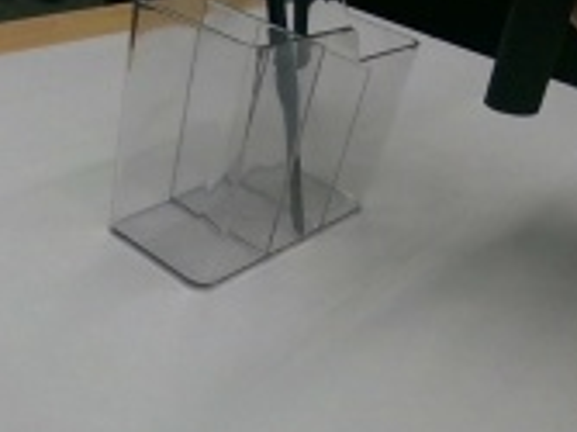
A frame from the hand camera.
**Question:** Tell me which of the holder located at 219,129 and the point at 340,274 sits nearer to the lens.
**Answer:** The holder located at 219,129

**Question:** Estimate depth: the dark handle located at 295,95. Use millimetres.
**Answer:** 285 millimetres

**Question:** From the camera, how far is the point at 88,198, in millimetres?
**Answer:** 346 millimetres

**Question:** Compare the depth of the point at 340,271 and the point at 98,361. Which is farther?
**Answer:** The point at 340,271

